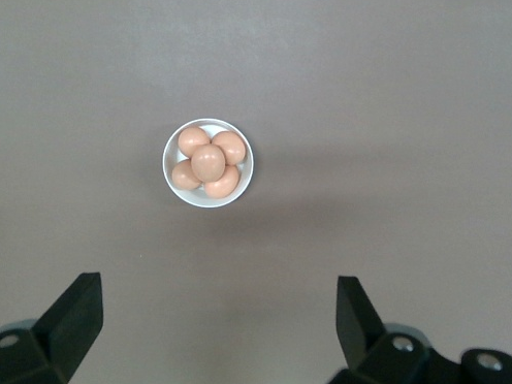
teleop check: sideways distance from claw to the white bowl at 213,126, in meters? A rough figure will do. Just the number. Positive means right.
-0.03
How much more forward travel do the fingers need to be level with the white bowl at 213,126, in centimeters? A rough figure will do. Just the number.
39
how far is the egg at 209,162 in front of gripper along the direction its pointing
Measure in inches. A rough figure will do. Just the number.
13
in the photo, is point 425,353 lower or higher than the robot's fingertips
lower
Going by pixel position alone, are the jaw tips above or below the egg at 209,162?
below
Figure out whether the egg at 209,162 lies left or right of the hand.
left
